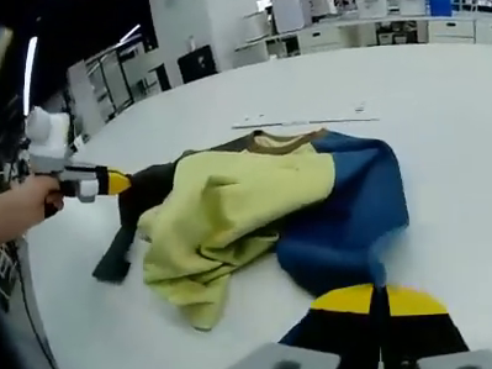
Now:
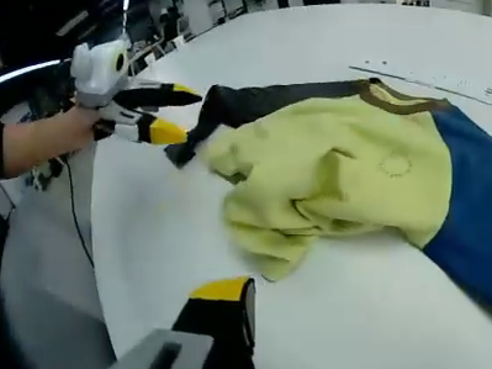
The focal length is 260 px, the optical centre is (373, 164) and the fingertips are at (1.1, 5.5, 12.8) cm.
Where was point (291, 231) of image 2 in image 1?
[206, 276]
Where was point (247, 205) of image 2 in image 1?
[162, 262]
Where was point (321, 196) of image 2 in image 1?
[220, 235]
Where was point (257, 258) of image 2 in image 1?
[185, 312]
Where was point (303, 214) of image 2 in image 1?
[209, 256]
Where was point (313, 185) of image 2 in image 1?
[211, 226]
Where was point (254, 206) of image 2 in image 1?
[167, 260]
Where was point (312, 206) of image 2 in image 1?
[215, 246]
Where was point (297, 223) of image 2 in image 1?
[206, 265]
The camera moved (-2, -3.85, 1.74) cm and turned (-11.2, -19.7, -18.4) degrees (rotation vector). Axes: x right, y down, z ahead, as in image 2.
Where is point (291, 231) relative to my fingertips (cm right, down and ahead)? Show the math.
In image 1: (206, 276)
Lens distortion: too large to triangulate
Depth ≈ 20.2 cm
Right of the camera ≈ -6.7 cm
Down from the camera ≈ 5.6 cm
Offset = (right, down, depth) − fingertips = (-6.7, 5.6, 20.2) − (1.1, 5.5, 12.8) = (-7.8, 0.1, 7.4) cm
Between the fingers? no
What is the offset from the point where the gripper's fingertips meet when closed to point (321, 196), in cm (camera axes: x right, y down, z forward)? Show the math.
In image 1: (220, 235)
Lens distortion: noticeable, but triangulation still works here
Without the rotation = (220, 235) rotated by (11.2, 19.7, 18.4) degrees = (319, 146)
Disparity in y = 146 − 196 = -50 px
Pixels from centre = 146 − 164 = -18 px
Depth = (focal length × move down − pixels from centre × move ahead) / disparity = (260 × (-3.85) − (-18) × 1.74) / (-50) = (-1001 − (-31.32)) / (-50) = -969.68 / (-50) = 19.4 cm
Right of the camera ≈ -4.0 cm
Down from the camera ≈ 2.5 cm
Offset = (right, down, depth) − fingertips = (-4.0, 2.5, 19.4) − (1.1, 5.5, 12.8) = (-5.1, -3.0, 6.6) cm
Between the fingers? no
